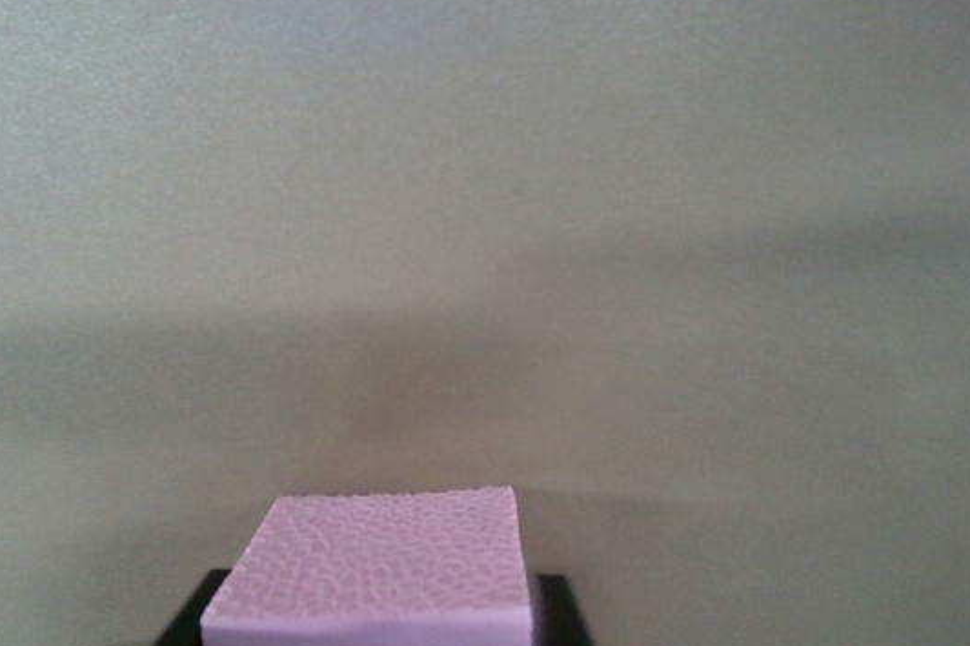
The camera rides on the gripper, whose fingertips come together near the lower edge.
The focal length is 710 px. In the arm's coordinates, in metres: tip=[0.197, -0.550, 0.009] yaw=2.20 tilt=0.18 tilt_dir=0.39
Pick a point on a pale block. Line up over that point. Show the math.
Pale block: at (368, 625)
Going straight down, the gripper lands at: (393, 586)
Offset right in the picture ≈ 0.002 m
Offset up in the picture ≈ 0.032 m, ignoring height (the point only appears below the landing spot because of the viewpoint)
Picture right, in the arm's axes = (cos(yaw), sin(yaw)) = (cos(2.20), sin(2.20)) = (-0.589, 0.808)
Picture up, in the arm's axes = (-sin(yaw), cos(yaw)) = (-0.808, -0.589)
Move = offset right × picture right + offset up × picture up = 0.002 × (-0.589, 0.808) + 0.032 × (-0.808, -0.589) = (-0.027, -0.017) m
New position = tip + move = (0.197, -0.550) + (-0.027, -0.017) = (0.170, -0.567) m
Length of the move = √((-0.027)² + (-0.017)²) = 0.032 m
Lined up before moving (within 0.02 m)? 0.032 ≥ 0.02, so no
